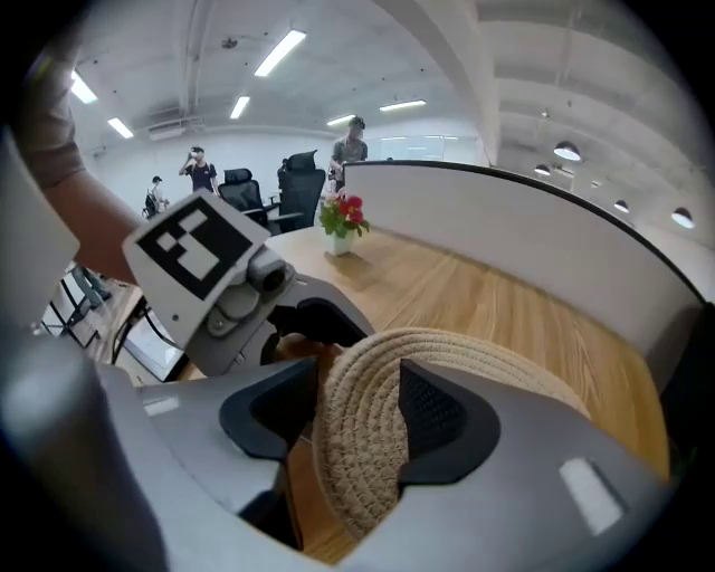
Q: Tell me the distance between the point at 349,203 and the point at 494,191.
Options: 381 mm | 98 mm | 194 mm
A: 381 mm
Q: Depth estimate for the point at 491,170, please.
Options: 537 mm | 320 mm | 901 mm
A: 320 mm
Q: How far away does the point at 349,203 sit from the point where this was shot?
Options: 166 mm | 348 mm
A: 348 mm
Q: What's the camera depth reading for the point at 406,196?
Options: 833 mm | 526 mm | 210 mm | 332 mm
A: 526 mm
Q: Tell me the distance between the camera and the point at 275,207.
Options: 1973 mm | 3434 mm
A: 3434 mm
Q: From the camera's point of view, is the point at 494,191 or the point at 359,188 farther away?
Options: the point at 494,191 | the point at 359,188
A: the point at 359,188
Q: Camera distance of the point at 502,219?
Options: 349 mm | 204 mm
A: 349 mm
